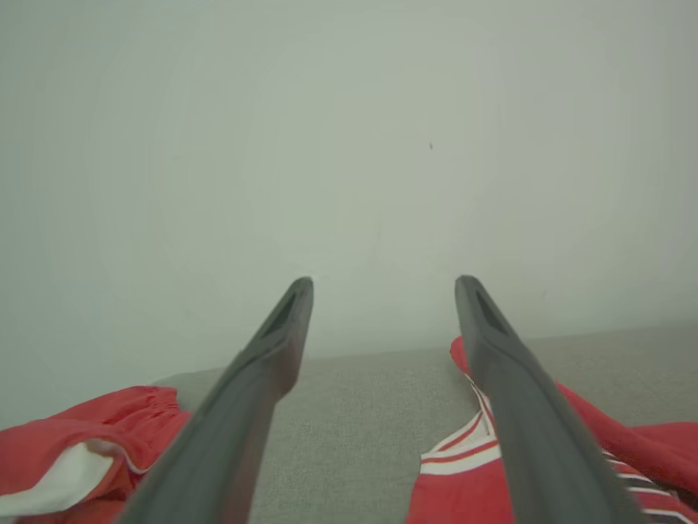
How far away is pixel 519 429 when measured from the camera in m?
0.066

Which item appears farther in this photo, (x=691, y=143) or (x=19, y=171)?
(x=19, y=171)

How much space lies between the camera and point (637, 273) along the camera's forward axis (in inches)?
20.58

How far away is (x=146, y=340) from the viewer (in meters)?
0.621

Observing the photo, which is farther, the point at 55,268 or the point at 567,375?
the point at 55,268

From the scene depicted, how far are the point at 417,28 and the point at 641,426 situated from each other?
511 mm

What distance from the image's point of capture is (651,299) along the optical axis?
532 millimetres

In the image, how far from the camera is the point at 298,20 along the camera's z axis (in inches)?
18.55

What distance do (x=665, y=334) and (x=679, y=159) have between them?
0.900 feet

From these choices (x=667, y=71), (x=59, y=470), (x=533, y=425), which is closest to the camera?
(x=533, y=425)

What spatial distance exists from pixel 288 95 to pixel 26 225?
46.3 centimetres

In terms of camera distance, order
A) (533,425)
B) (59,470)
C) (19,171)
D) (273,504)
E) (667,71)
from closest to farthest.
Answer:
1. (533,425)
2. (59,470)
3. (273,504)
4. (667,71)
5. (19,171)

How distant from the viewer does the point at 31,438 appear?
225 millimetres

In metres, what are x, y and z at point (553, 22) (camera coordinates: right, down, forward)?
(0.269, -0.316, 0.443)

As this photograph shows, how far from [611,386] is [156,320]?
2.126 feet

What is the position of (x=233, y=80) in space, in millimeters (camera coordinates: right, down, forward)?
(-155, -246, 499)

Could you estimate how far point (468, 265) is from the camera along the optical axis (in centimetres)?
54.1

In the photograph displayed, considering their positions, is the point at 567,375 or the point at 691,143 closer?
the point at 567,375

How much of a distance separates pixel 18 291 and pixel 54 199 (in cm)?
18.4

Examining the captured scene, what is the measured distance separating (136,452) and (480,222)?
0.485 metres

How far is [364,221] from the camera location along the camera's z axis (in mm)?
536

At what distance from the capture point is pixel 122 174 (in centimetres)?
54.6

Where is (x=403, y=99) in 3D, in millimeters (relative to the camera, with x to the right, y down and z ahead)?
(76, -223, 487)
